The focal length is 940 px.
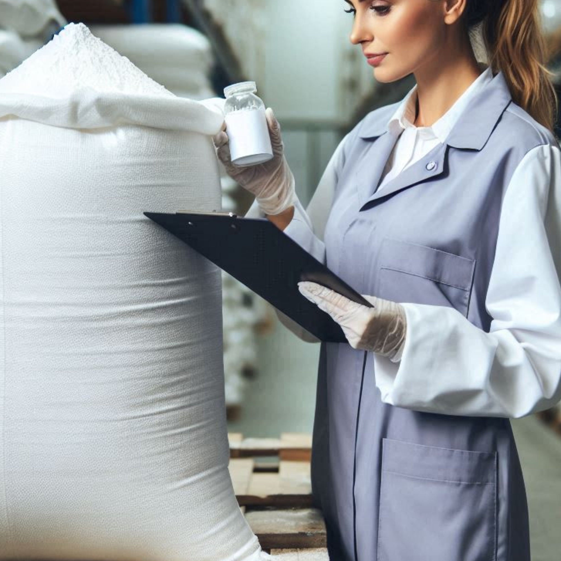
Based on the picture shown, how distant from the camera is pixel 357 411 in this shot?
5.58 ft

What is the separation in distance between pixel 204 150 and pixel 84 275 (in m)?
0.31

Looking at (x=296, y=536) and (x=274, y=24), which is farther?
(x=274, y=24)

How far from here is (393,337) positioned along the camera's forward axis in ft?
4.80

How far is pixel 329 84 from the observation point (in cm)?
1688

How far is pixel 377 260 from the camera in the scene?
166 cm

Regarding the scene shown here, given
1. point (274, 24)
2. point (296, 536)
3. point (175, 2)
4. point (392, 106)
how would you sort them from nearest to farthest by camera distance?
point (296, 536) < point (392, 106) < point (175, 2) < point (274, 24)

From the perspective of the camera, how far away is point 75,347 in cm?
136

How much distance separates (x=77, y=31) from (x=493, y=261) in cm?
78

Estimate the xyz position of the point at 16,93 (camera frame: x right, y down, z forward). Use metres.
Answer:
(-0.38, -0.27, 1.35)

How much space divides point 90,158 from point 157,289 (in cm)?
22

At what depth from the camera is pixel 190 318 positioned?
149 centimetres

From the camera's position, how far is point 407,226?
5.30 ft

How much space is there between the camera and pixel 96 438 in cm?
138

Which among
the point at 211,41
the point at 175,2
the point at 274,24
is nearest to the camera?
the point at 175,2

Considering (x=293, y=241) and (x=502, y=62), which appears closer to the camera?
(x=293, y=241)

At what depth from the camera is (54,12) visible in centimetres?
289

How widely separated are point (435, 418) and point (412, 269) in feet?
0.83

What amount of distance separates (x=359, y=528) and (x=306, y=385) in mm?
6126

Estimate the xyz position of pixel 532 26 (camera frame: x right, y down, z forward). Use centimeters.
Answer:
(45, -45, 171)

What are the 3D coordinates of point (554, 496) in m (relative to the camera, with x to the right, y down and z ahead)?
(1.38, 1.09, 4.78)

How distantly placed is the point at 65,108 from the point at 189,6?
527 cm

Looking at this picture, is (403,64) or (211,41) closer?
(403,64)
